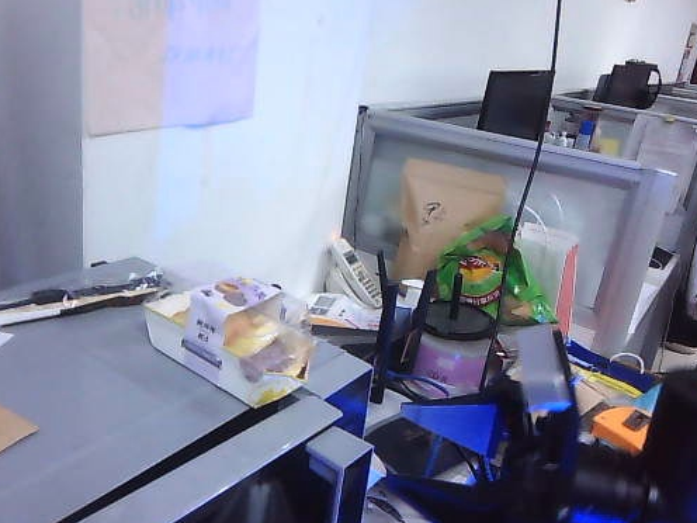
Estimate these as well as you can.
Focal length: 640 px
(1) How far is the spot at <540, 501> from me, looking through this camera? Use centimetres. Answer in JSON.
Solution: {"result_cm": 40.4}
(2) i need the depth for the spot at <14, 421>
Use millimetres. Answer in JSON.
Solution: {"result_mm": 417}
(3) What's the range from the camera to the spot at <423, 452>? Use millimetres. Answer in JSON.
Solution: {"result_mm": 846}
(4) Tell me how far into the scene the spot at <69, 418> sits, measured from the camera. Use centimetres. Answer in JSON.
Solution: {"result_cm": 43.0}
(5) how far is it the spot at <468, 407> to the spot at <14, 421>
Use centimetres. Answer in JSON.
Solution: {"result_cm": 31.0}
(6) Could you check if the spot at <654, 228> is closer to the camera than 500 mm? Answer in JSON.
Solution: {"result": false}
